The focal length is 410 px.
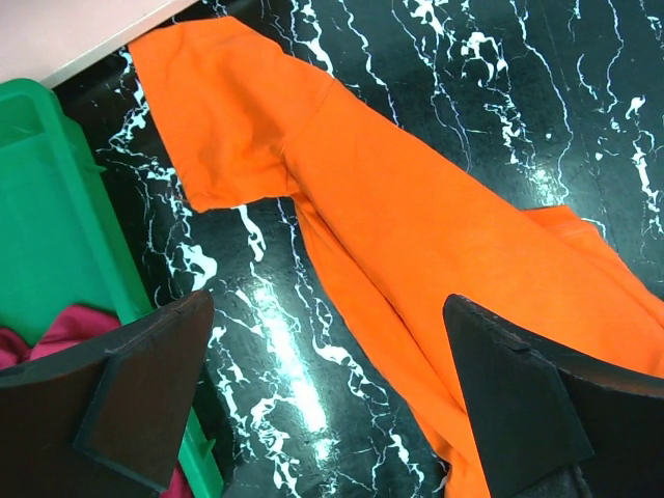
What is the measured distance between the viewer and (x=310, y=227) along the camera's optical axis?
13.39 inches

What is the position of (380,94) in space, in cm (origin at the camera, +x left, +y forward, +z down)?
(-4.0, 34.4, -13.5)

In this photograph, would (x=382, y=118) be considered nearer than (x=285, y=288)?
Yes

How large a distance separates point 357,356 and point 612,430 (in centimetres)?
30.5

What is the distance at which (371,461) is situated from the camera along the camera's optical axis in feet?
1.197

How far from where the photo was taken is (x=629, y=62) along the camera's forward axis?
0.349 meters

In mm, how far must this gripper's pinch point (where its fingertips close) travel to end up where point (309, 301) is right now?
206

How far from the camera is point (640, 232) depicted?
0.359 meters

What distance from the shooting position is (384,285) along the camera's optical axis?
338 millimetres

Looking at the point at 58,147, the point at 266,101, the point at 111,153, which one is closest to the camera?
the point at 58,147

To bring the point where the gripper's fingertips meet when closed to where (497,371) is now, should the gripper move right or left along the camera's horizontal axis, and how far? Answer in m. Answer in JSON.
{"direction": "right", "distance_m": 0.044}

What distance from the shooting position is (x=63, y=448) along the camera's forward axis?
2.71 inches

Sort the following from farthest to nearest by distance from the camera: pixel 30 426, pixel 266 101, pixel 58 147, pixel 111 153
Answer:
pixel 111 153 → pixel 266 101 → pixel 58 147 → pixel 30 426

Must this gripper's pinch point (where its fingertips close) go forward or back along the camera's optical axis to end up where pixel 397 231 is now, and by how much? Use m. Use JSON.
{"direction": "forward", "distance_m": 0.177}

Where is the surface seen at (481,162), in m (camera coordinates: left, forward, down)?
(-0.129, 0.350, -0.079)

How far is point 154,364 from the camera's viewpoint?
102 mm

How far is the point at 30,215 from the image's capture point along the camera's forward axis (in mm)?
340

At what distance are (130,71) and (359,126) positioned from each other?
19.9cm

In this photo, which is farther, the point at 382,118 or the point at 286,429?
the point at 286,429

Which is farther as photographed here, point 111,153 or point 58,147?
point 111,153

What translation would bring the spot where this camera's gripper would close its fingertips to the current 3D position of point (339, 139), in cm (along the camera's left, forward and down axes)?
(-0.7, 17.2, -10.9)

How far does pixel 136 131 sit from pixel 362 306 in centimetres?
24.3

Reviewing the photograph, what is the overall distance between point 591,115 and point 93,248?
0.419 meters

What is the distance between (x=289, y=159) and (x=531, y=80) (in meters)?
0.221

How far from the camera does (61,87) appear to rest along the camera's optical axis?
0.335m

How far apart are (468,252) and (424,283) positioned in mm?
43

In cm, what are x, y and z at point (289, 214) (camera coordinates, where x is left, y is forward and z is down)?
(3.7, 34.8, -3.3)
